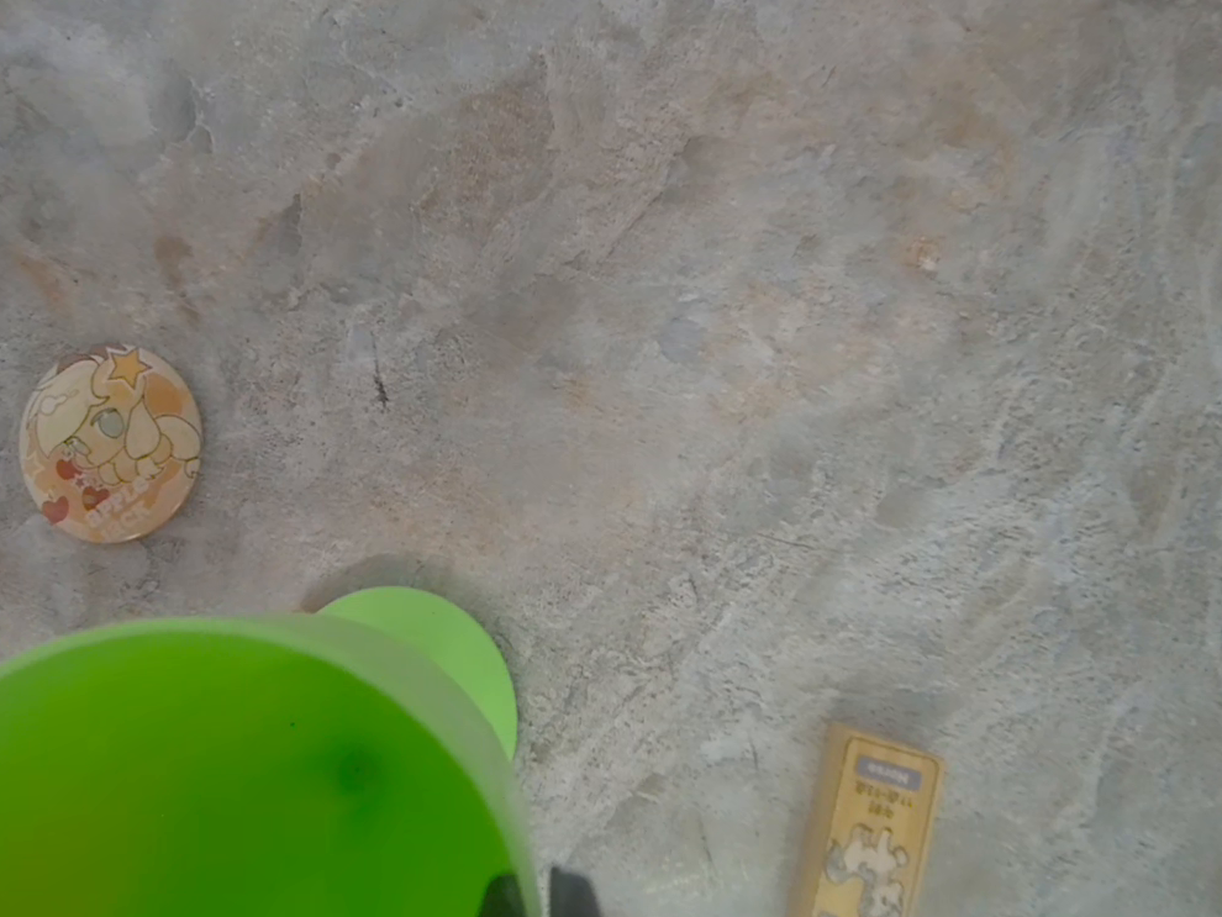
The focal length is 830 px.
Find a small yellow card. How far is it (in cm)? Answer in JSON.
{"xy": [877, 791], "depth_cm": 23.2}
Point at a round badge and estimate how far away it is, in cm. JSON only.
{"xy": [111, 431], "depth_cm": 25.6}
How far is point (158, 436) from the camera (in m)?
0.256
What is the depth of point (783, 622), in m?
0.252
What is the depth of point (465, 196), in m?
0.269
